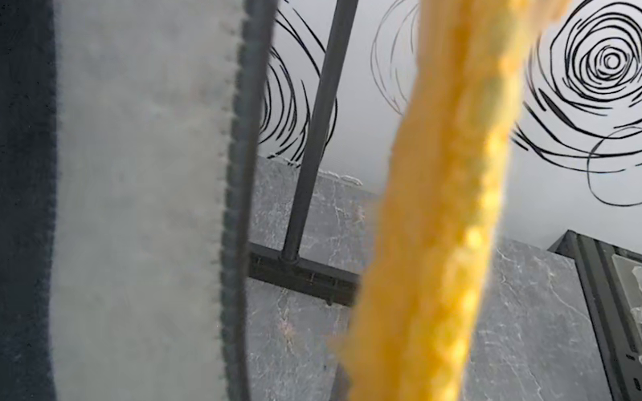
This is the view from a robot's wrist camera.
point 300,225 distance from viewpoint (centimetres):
52
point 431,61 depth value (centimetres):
6
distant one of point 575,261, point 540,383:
point 575,261
